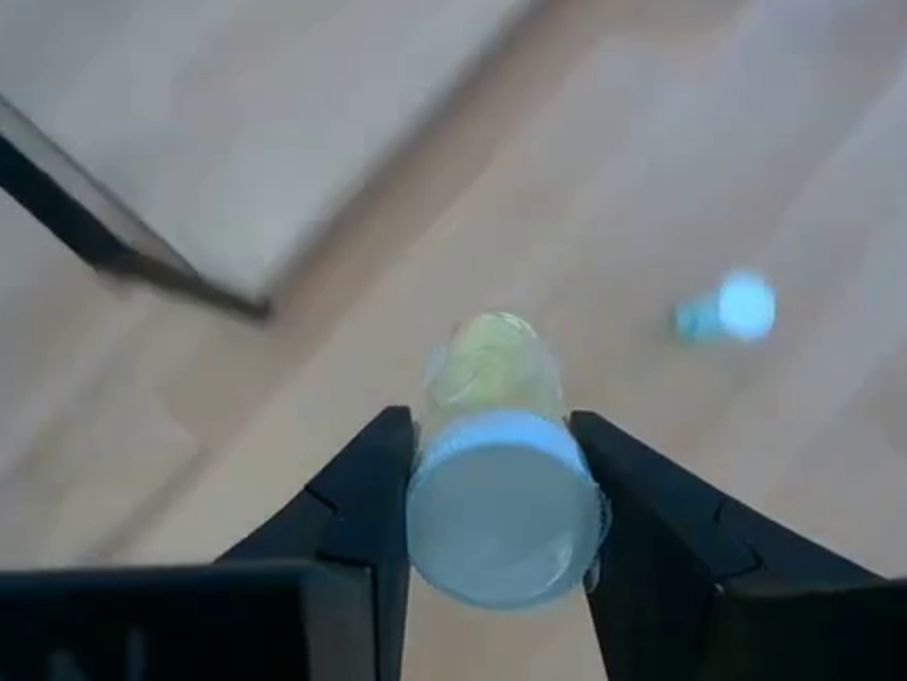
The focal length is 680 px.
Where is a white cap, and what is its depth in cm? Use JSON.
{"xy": [506, 515], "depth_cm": 8.6}
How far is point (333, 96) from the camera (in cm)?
32.4
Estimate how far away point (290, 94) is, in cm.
32.4
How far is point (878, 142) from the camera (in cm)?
38.1
